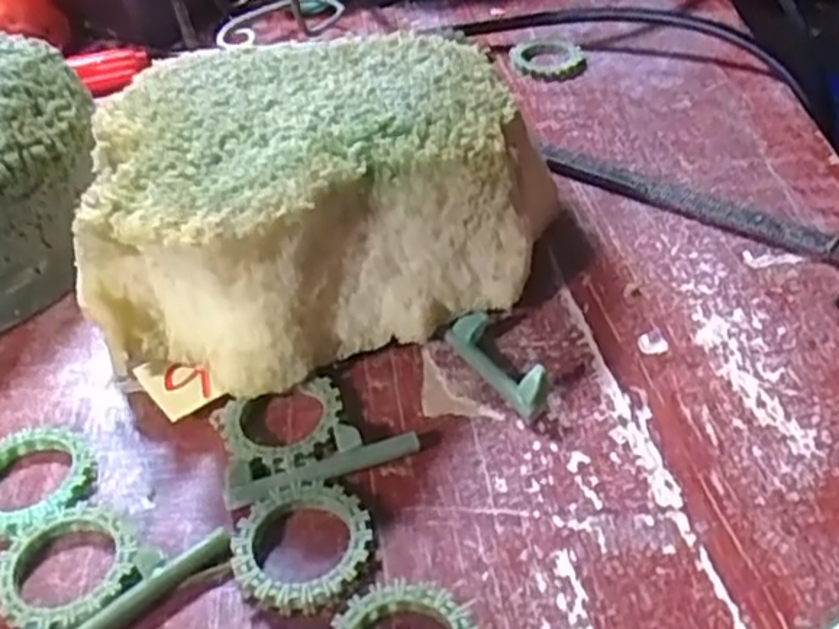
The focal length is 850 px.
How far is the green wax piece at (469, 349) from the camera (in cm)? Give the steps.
Edge pixels: (457, 320), (544, 406)
Actual size ≈ 2.8 cm
Size in pixels = √((544 − 457)² + (406 − 320)²) = 122 px
Depth = focal length × actual size / size in pixels = 850 × 2.8 / 122 = 19.5 cm
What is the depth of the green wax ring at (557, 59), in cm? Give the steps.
Edge pixels: (509, 60), (586, 57)
Actual size ≈ 2.8 cm
Size in pixels = √((586 − 509)² + (60 − 57)²) = 77 px
Depth = focal length × actual size / size in pixels = 850 × 2.8 / 77 = 30.9 cm
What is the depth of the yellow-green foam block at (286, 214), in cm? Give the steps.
Edge pixels: (74, 214), (551, 214)
Actual size ≈ 12.1 cm
Size in pixels = 551 − 74 = 477 px
Depth = focal length × actual size / size in pixels = 850 × 12.1 / 477 = 21.6 cm
